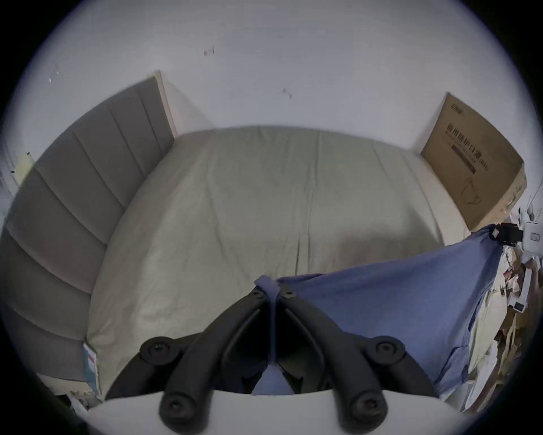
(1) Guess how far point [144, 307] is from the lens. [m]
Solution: 0.244
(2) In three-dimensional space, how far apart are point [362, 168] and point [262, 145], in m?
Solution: 0.385
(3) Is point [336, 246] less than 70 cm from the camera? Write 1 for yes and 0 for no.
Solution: 1
